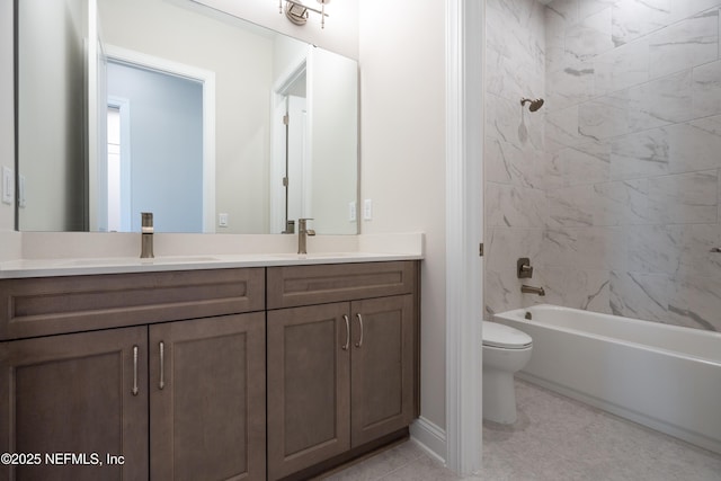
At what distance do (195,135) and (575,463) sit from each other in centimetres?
220

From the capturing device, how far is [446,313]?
4.73 ft

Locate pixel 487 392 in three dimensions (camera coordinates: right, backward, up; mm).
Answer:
(675, -1810, -810)

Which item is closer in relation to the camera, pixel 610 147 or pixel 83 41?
pixel 83 41

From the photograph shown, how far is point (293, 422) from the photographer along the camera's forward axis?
123 centimetres

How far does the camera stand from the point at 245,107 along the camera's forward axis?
66.8 inches

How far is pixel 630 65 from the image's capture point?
7.82ft

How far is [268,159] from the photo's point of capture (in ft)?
5.81

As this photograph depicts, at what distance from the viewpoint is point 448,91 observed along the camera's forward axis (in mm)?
1400

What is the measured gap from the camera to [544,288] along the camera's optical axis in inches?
112

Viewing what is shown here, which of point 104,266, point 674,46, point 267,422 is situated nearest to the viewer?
point 104,266

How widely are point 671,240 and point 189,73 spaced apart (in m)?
2.98

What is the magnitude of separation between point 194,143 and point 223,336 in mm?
956

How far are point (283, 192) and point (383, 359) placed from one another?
0.99m

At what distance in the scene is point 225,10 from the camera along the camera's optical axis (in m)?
1.64

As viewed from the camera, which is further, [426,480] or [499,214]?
[499,214]

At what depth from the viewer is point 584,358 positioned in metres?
1.96

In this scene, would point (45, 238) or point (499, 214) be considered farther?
point (499, 214)

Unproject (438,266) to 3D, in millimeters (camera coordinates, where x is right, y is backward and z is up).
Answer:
(344, -1491, -114)

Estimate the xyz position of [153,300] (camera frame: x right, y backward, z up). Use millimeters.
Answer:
(-599, -984, -173)

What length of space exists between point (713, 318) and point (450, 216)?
1924 mm

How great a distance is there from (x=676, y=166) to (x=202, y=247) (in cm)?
286

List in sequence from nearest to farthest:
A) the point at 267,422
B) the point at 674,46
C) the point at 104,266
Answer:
the point at 104,266 → the point at 267,422 → the point at 674,46
